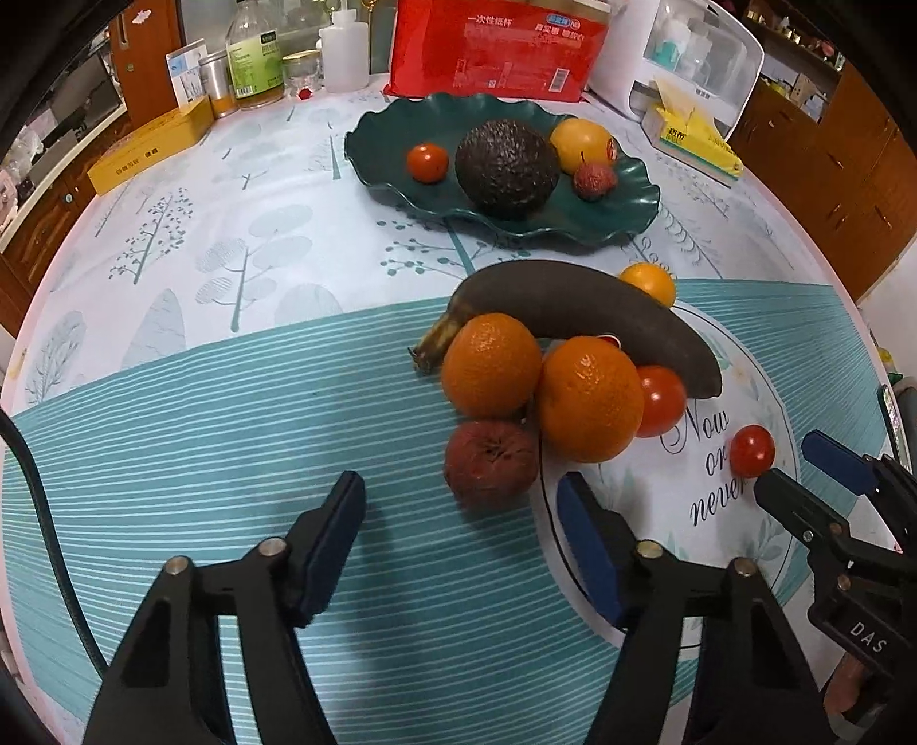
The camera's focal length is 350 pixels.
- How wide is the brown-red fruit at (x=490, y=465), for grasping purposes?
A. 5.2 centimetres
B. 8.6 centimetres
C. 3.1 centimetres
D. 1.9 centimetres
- C.
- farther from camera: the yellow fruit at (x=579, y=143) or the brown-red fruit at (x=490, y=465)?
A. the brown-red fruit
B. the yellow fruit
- B.
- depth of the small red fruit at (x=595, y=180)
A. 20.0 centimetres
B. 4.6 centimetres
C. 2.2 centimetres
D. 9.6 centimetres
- A.
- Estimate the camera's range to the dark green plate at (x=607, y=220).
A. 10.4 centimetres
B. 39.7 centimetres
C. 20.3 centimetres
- C.
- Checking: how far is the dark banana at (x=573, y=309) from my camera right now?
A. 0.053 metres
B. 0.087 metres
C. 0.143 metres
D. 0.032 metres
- C.
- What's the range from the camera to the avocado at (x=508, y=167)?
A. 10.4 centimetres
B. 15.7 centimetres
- B.
